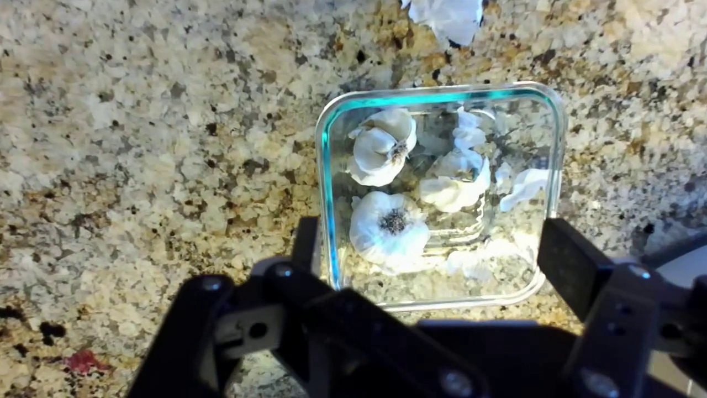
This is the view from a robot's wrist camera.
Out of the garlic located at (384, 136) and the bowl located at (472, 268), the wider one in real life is the bowl.
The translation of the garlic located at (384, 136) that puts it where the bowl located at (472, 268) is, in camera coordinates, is 8.6 cm to the right, 10.8 cm down and 8.0 cm forward.
